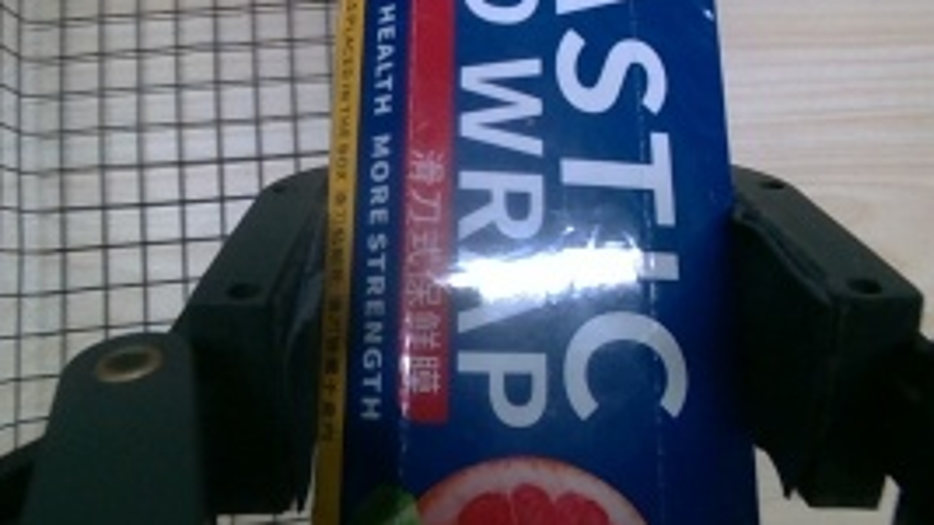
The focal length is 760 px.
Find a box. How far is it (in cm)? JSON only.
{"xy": [536, 446], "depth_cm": 7.7}
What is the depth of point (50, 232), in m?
0.247
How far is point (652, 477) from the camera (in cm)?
7.8
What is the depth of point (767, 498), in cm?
25.0
